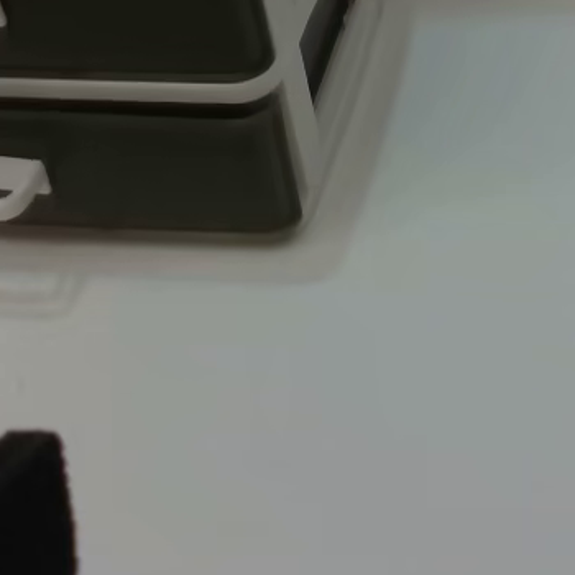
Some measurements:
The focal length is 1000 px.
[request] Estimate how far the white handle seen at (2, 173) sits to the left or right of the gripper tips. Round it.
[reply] Something like 20 cm left.
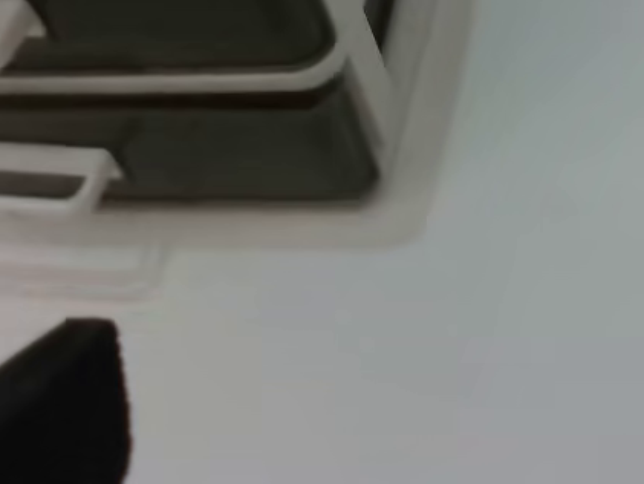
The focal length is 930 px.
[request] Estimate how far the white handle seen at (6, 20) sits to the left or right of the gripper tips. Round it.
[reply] Something like 17 cm left.
